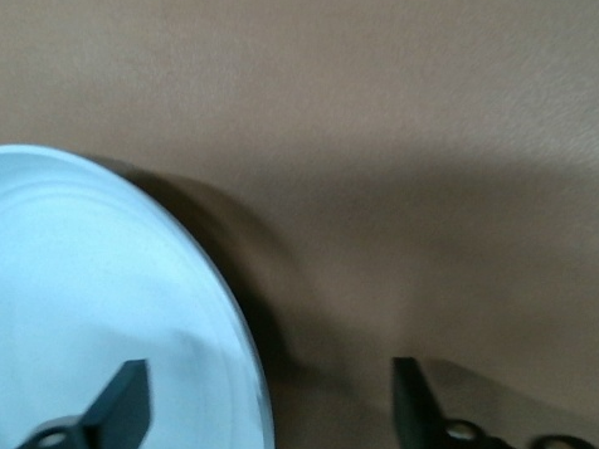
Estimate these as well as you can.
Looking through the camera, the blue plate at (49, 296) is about 21.0 cm away.
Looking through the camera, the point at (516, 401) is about 14.2 cm away.
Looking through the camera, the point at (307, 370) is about 16.9 cm away.
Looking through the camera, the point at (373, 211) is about 15.4 cm away.
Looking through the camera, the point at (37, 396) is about 21.9 cm away.
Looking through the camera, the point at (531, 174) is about 13.4 cm away.
